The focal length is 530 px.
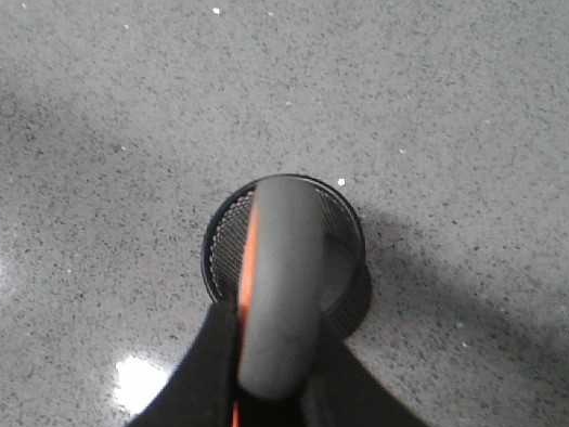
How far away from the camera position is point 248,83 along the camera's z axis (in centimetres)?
44.2

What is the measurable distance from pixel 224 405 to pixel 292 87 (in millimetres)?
379

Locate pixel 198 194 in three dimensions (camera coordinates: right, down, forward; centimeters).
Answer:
(-6.7, -1.5, 41.5)

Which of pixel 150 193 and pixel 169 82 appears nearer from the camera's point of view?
pixel 150 193

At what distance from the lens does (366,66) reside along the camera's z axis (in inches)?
16.68

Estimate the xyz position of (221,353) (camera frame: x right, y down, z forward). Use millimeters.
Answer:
(-11, 23, 89)

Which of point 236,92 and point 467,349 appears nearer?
point 467,349

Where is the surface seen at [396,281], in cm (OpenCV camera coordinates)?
(7.4, 4.5, 36.0)

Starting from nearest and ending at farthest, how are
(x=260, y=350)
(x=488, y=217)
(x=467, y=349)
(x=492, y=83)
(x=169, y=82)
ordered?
(x=260, y=350)
(x=467, y=349)
(x=488, y=217)
(x=492, y=83)
(x=169, y=82)

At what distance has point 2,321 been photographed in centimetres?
41.1

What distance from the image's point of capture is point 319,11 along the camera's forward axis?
453 mm

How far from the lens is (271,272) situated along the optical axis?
0.076m

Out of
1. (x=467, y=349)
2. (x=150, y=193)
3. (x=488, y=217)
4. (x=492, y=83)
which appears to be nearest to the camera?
(x=467, y=349)

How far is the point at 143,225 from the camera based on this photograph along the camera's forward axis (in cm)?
41.5

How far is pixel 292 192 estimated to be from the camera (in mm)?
84

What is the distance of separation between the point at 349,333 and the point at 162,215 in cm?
17.2

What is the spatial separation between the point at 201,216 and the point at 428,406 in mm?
205

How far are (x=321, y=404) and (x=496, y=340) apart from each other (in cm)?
29.3

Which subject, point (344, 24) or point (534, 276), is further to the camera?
point (344, 24)

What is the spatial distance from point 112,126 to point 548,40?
0.354 m

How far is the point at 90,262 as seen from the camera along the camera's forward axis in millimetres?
414

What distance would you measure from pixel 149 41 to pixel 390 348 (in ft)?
1.115

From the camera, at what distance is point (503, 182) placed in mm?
368
